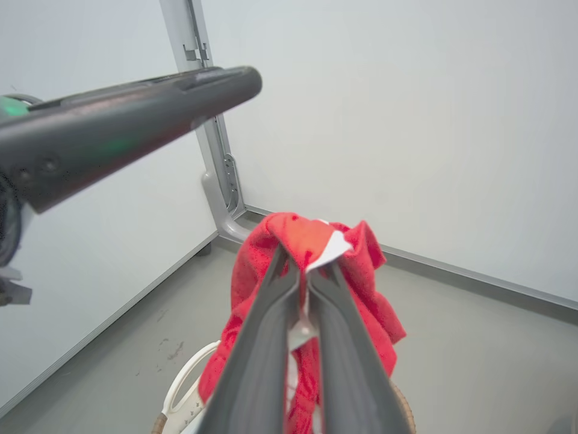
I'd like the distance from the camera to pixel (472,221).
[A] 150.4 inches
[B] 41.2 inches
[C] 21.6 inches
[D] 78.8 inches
[C]
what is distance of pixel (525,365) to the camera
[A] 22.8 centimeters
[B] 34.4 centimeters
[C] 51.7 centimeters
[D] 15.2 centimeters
[C]
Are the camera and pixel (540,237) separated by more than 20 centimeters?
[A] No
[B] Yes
[B]
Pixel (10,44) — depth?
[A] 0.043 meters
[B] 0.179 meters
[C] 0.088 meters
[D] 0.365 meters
[D]
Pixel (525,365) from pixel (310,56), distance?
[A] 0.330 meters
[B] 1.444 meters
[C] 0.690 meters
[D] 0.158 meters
[C]
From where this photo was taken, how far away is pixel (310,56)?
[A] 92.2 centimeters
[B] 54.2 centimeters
[B]
